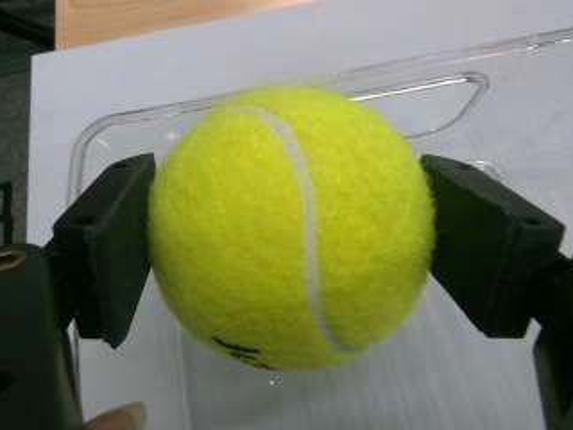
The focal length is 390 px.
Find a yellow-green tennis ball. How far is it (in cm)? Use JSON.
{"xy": [290, 235], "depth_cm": 7.6}
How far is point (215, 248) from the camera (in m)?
0.080
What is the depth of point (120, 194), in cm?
8.7
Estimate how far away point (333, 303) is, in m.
0.079
